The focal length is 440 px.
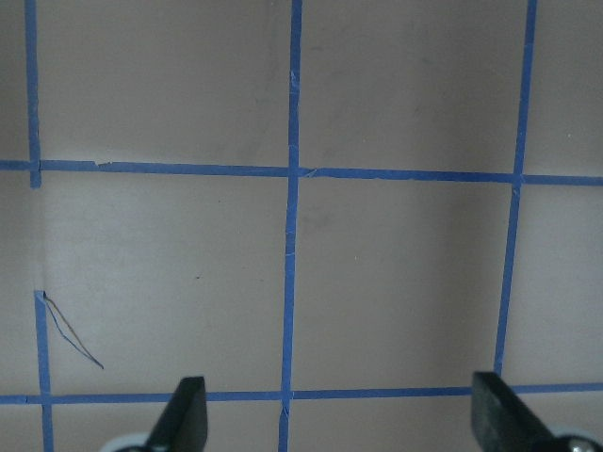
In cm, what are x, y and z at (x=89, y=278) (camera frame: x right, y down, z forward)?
(-21.2, 5.2, 43.4)

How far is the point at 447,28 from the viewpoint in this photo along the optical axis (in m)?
0.434

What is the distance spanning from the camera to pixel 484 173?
0.459m

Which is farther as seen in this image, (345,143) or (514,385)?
(514,385)

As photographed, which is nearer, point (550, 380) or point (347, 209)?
point (347, 209)

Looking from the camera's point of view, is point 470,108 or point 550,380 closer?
point 470,108

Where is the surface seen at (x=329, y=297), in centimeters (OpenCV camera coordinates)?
(2.7, 7.5, 46.1)

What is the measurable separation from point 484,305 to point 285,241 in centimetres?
23.2

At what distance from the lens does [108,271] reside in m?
0.434

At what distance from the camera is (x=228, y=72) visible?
419 millimetres

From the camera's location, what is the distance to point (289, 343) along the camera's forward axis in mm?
464

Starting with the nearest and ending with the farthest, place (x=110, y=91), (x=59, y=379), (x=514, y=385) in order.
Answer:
(x=110, y=91) → (x=59, y=379) → (x=514, y=385)

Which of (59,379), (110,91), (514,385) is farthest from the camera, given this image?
(514,385)

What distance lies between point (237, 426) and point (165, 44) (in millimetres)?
395

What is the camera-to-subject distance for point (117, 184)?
0.424 metres

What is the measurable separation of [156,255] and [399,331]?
266mm

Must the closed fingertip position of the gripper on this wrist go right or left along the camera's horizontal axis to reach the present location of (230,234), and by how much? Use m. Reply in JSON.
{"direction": "left", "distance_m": 0.085}

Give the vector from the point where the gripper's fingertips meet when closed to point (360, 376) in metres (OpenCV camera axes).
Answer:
(0.050, 0.106, 0.318)

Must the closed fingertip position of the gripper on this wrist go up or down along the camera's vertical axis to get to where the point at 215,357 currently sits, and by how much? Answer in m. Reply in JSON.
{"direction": "down", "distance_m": 0.080}

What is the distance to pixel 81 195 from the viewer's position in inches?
16.60

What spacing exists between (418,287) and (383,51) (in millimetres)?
245

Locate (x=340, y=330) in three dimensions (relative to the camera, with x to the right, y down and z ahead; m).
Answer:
(0.040, 0.111, 0.468)

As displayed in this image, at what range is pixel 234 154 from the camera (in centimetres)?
43.1

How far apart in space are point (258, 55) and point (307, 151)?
0.335 feet

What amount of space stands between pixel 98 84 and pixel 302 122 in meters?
0.195

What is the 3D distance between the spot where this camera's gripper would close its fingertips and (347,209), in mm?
301

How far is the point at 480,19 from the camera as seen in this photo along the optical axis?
43.6cm
